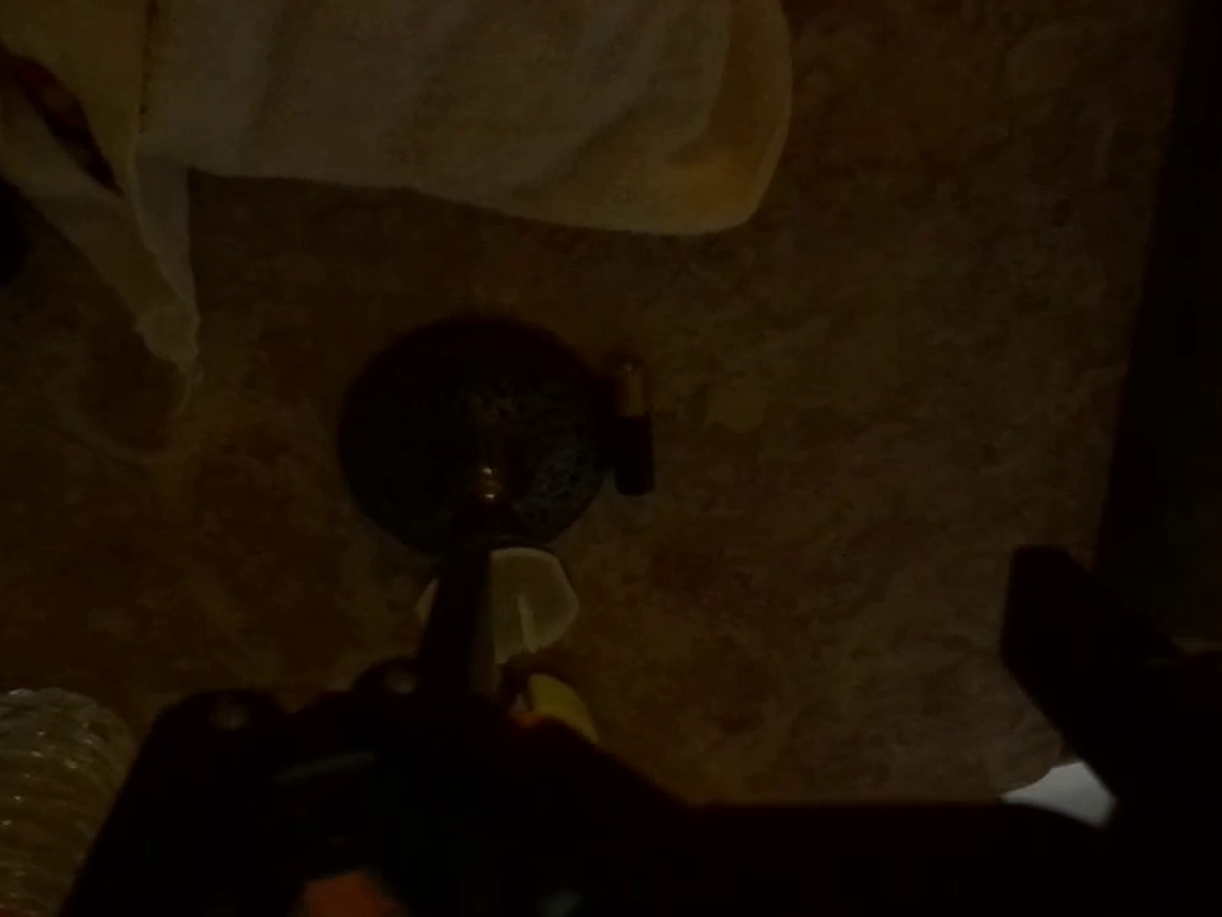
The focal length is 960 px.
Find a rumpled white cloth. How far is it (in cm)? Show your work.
Position in the image: (466, 110)
Endpoints: (0, 174), (771, 174)
Size in pixels = 771 − 0 = 771 px
Actual size ≈ 20.9 cm
Distance = focal length × actual size / size in pixels = 960 × 20.9 / 771 = 26.0 cm
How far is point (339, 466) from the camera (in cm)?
33.0
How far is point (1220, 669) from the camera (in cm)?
11.7
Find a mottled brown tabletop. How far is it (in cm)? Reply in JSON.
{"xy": [845, 372], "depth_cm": 34.5}
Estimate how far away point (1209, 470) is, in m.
0.343
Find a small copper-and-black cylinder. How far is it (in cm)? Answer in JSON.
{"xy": [631, 431], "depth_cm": 32.9}
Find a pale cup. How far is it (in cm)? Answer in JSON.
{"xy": [538, 602], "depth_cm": 25.6}
